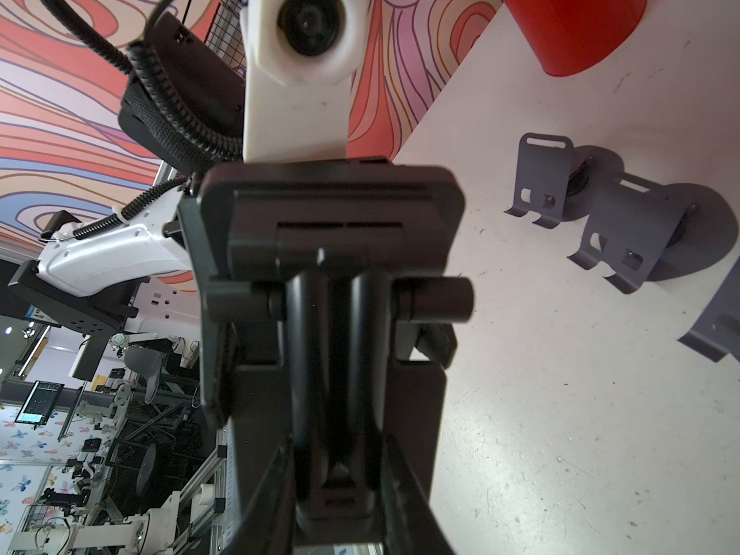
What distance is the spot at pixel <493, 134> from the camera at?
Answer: 49.0 centimetres from the camera.
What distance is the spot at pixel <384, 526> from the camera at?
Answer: 6.8 centimetres from the camera.
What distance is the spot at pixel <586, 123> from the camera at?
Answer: 38.9 centimetres from the camera.
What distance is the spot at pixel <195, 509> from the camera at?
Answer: 73.7 centimetres from the camera.
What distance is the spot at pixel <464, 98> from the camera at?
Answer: 56.9 centimetres from the camera.
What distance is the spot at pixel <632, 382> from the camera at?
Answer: 28.4 centimetres from the camera.
